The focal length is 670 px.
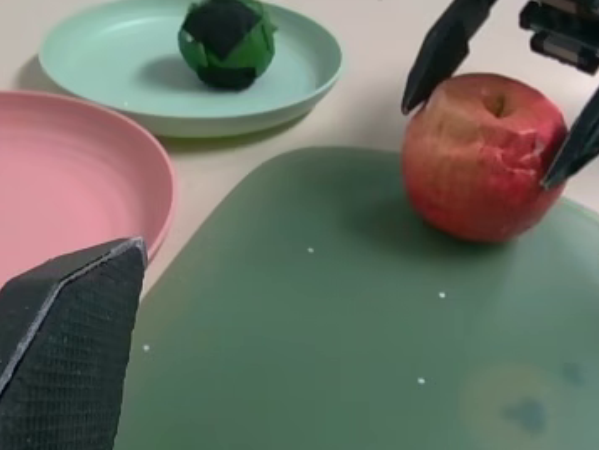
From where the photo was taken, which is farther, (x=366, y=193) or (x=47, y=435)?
(x=366, y=193)

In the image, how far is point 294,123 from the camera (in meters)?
0.403

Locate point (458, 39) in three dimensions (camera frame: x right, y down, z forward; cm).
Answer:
(8.3, -9.7, 34.1)

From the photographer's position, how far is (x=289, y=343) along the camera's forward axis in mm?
261

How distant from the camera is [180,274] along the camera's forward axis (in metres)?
0.286

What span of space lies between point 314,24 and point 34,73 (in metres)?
0.191

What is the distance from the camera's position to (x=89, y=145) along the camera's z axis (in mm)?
348

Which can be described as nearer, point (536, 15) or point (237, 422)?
point (237, 422)

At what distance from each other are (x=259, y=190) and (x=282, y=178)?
1.7 centimetres

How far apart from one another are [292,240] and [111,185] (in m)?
0.095

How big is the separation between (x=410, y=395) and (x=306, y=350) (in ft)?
0.140

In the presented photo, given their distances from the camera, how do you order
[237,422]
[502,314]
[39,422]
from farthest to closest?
1. [502,314]
2. [237,422]
3. [39,422]

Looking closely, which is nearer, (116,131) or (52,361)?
(52,361)

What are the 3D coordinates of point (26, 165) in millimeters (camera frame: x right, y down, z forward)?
(-137, -30, 335)

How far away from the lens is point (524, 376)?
25.3cm

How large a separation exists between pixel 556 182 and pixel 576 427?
9.9 cm

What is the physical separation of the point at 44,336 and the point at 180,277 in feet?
0.709

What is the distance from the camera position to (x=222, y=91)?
419 mm

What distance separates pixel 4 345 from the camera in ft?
0.219

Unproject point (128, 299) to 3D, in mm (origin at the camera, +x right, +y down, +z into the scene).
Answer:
(-24, 11, 95)

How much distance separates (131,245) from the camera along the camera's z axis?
0.315 ft

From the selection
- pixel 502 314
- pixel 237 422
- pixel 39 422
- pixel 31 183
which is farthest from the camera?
pixel 31 183

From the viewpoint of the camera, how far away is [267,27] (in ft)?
1.355
